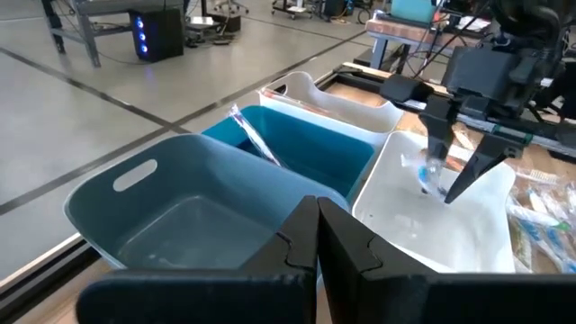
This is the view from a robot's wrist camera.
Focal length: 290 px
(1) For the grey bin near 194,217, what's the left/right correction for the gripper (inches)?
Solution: left by 4.6
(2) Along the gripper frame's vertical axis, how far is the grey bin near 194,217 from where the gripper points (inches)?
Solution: down by 4.4
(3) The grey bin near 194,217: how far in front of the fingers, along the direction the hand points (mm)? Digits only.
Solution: 187
